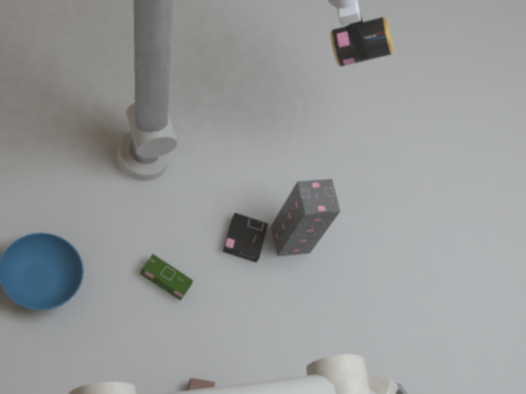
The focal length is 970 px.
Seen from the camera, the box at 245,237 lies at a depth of 7 ft.
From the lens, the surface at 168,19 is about 5 ft away.
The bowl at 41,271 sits 6 ft from the camera.
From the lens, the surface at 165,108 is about 6 ft away.
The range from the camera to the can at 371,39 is 6 ft.
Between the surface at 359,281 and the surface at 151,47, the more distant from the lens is the surface at 359,281.
